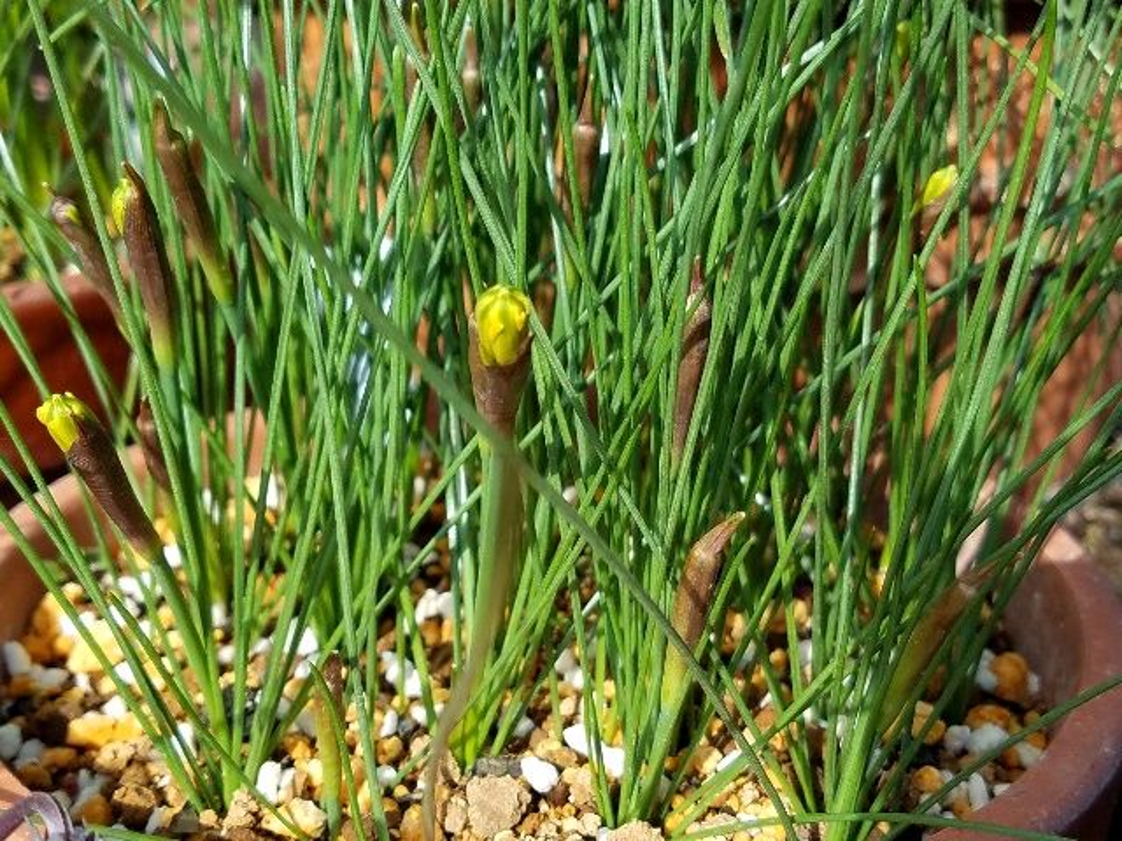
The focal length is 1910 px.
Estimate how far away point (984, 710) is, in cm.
31.7
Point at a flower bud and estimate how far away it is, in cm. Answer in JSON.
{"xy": [146, 260], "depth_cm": 26.5}
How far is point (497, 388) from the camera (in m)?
0.203
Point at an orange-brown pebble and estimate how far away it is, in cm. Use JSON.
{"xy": [100, 729], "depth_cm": 31.1}
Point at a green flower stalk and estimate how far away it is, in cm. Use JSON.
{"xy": [691, 635], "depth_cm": 25.4}
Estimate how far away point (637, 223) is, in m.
0.258
